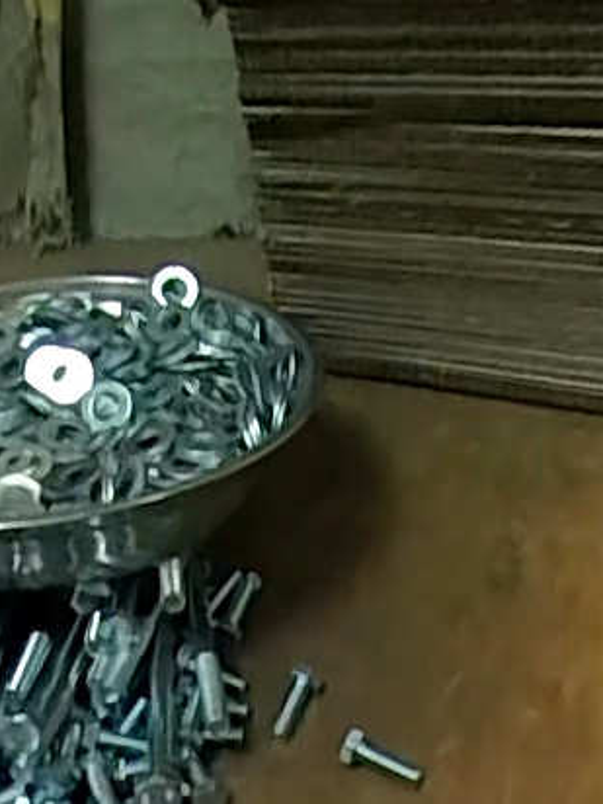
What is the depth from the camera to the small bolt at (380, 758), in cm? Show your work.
Edge pixels: (344, 735), (419, 785)
Real span parallel to the image plane ≈ 3.3 cm
Span in pixels = √((419 - 344)² + (785 - 735)²) = 90 px
Focal length ≈ 1160 px
Distance from the camera = focal length · real span / span in pixels = 1160 · 3.3 / 90 = 42.5 cm
